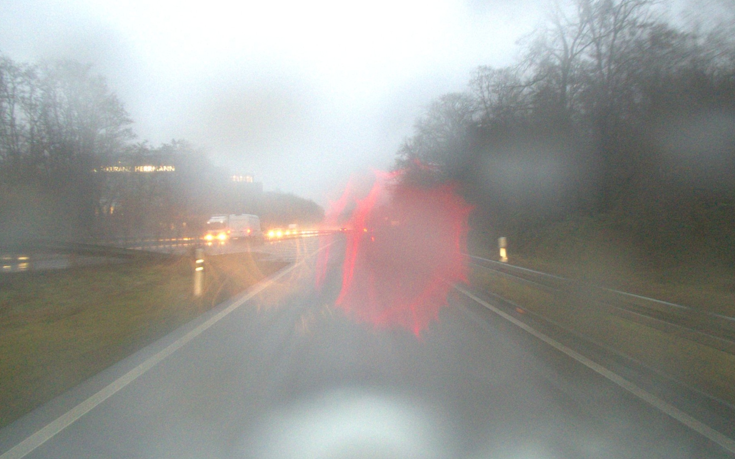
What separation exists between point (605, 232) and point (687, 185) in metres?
7.44

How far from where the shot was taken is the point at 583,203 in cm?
3543

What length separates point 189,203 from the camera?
14053mm

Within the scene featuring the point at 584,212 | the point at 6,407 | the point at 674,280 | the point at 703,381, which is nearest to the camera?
the point at 6,407

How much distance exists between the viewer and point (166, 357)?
25.4ft

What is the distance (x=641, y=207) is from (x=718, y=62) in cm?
791

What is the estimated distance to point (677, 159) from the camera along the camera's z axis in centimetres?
1902

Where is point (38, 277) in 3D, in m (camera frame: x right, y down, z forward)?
(-7.61, 1.05, 15.32)

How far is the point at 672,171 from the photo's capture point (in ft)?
61.9

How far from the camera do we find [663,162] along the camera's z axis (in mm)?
20465

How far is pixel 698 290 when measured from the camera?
50.6 ft

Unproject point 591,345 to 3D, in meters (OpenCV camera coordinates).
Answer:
(3.06, 1.51, 8.95)

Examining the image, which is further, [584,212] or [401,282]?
[584,212]

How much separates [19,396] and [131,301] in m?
7.56

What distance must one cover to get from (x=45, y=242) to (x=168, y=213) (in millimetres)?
3927

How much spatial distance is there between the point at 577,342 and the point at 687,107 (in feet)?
49.2

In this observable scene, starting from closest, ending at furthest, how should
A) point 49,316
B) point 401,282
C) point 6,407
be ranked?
point 6,407
point 49,316
point 401,282

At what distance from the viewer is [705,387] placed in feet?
20.6

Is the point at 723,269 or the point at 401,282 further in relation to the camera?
the point at 401,282

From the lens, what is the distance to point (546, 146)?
37.5 metres

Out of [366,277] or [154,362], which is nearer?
[154,362]

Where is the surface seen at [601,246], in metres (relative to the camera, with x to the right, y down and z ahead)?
(9.07, 0.62, 25.34)

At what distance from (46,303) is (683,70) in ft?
63.0
